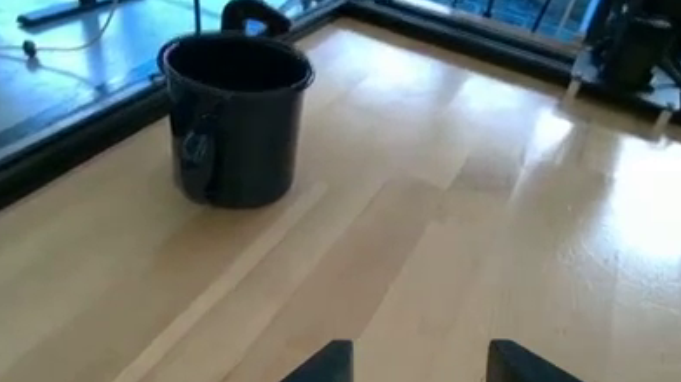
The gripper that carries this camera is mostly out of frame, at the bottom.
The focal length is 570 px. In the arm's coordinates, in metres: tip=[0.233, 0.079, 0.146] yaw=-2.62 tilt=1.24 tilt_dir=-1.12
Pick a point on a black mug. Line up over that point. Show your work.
Black mug: at (239, 77)
Where the gripper would land: below the picture
Offset right in the picture ≈ -0.078 m
Offset up in the picture ≈ 0.338 m
Picture right, in the arm's axes = (cos(yaw), sin(yaw)) = (cos(-2.62), sin(-2.62)) = (-0.867, -0.498)
Picture up, in the arm's axes = (-sin(yaw), cos(yaw)) = (0.498, -0.867)
Move = offset right × picture right + offset up × picture up = -0.078 × (-0.867, -0.498) + 0.338 × (0.498, -0.867) = (0.236, -0.254) m
Target = tip + move = (0.233, 0.079) + (0.236, -0.254) = (0.469, -0.175) m
Length of the move = √(0.236² + (-0.254)²) = 0.347 m
Already lined up (within 0.02 m)? 0.347 ≥ 0.02, so no
